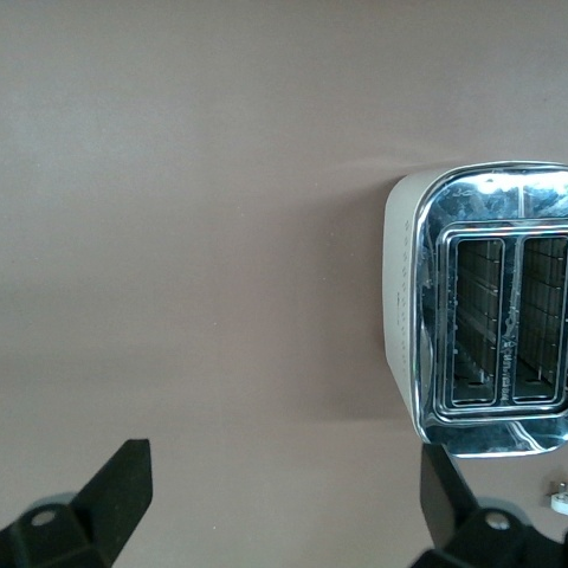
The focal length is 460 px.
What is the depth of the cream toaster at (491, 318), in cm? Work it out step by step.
Actual span ≈ 24.5 cm
Edges: (487, 456), (496, 164)
Apparent span = √((496 − 487)² + (456 − 164)²) = 292 px
Distance from the camera = focal length × actual span / apparent span = 460 × 24.5 / 292 = 38.6 cm
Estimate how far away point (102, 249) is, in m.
0.526
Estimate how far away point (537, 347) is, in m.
0.407
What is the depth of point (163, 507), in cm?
60.4
